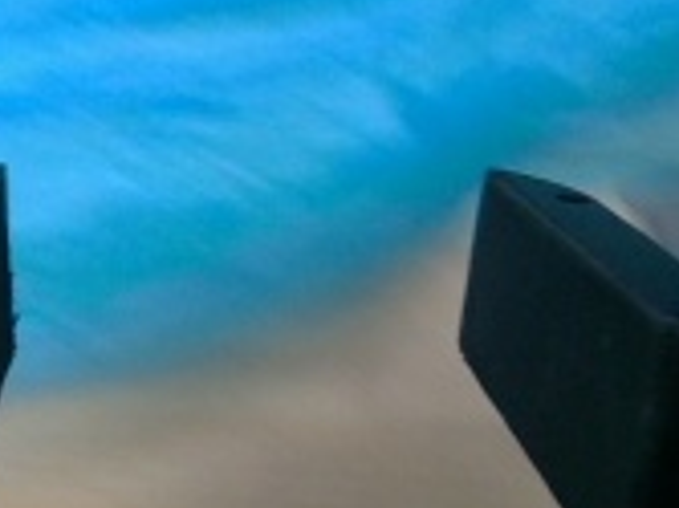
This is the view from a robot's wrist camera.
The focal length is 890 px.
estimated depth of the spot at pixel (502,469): 7 inches.
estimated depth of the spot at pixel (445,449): 7 inches.
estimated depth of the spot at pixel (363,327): 7 inches.
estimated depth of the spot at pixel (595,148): 8 inches.
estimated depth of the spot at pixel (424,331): 7 inches.
